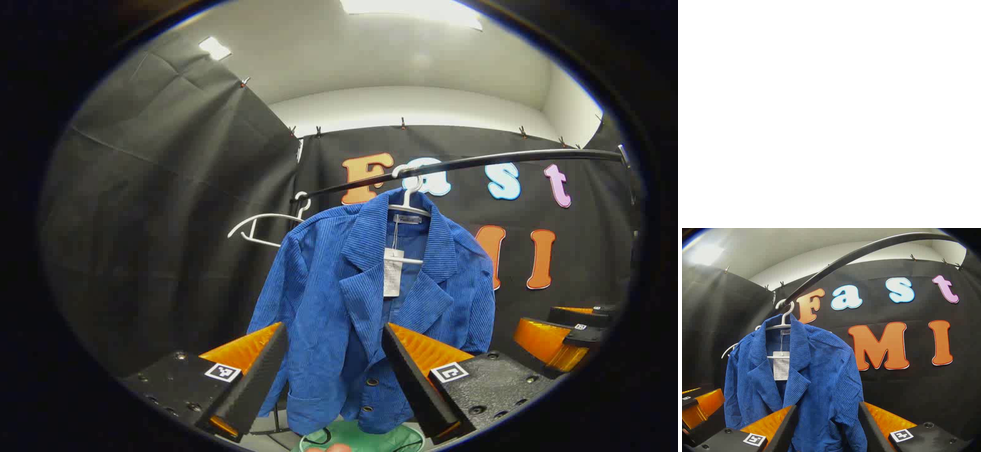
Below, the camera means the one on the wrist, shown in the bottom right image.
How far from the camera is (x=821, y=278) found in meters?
0.251

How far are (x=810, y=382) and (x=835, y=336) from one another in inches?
5.87

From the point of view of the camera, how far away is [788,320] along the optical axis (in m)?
0.370

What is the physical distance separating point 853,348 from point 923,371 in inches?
19.49

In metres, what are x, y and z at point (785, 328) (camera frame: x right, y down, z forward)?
(-0.138, -0.042, 0.365)

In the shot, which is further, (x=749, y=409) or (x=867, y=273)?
(x=867, y=273)

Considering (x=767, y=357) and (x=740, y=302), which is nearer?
(x=767, y=357)

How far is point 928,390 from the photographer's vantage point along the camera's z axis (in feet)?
1.855

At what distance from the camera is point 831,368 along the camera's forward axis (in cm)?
32.0

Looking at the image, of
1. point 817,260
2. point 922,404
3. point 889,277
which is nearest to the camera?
point 922,404

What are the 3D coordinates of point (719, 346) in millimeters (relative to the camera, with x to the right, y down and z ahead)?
(-888, 28, 721)

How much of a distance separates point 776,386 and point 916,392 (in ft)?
2.557

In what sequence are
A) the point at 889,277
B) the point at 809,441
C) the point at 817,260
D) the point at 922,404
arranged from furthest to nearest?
1. the point at 817,260
2. the point at 889,277
3. the point at 922,404
4. the point at 809,441

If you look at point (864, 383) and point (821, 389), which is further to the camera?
point (864, 383)

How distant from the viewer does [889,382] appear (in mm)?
694

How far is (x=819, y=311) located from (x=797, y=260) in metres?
1.290

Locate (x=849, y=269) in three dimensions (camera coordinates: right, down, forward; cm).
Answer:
(16.2, -68.7, 93.2)

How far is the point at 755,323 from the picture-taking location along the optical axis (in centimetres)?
97.6

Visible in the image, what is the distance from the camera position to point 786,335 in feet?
1.223

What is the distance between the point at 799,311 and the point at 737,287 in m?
0.665

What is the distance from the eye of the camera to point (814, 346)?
1.098 ft

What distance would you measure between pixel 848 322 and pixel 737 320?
0.902 m

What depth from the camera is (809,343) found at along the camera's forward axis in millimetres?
333
